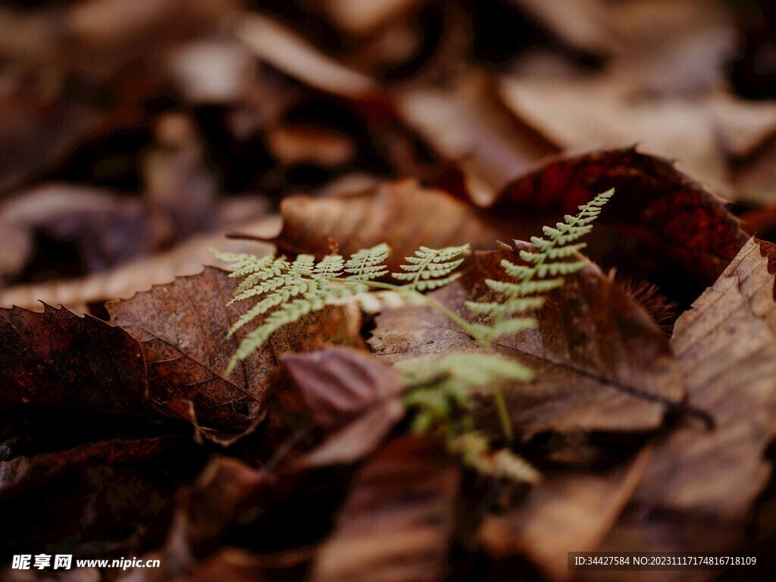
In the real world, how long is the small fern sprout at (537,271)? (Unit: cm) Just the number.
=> 4.5
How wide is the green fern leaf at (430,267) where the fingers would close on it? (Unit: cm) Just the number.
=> 1.1
